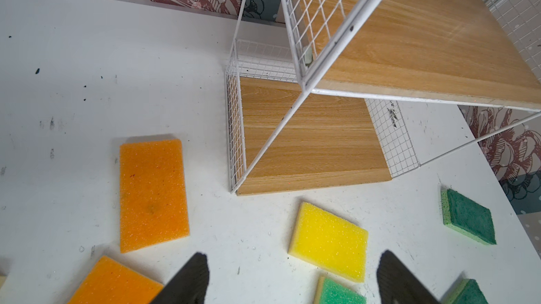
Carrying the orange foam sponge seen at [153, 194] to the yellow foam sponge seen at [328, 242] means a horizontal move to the right in the frame.
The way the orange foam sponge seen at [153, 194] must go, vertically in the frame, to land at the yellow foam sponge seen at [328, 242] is down.
